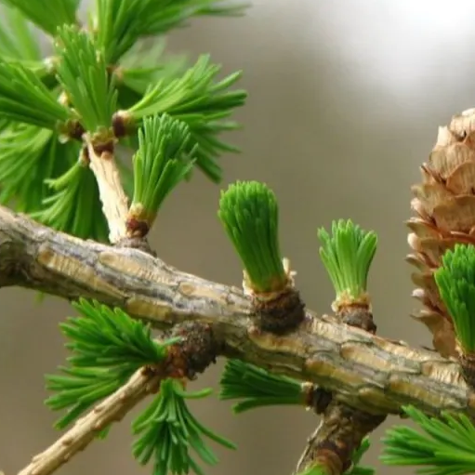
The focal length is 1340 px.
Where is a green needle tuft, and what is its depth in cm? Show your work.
Position in the image: (99, 358)
Edge pixels: (56, 425), (132, 318)
Apparent span = sqrt((132 - 56)^2 + (425 - 318)^2) = 131 px
Physical span ≈ 1.4 cm
Depth = focal length * physical span / apparent span = 1340 * 1.4 / 131 = 14.3 cm
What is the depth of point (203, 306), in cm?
15.0
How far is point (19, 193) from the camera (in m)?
0.200
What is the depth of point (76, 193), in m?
0.190
